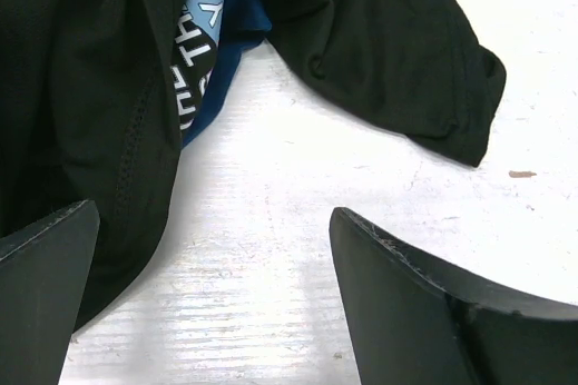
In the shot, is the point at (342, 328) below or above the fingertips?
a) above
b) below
b) below
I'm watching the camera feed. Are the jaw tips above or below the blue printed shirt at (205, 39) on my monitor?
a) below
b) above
a) below
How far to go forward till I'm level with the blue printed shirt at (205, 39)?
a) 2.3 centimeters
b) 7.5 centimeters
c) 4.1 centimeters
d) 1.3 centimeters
b) 7.5 centimeters
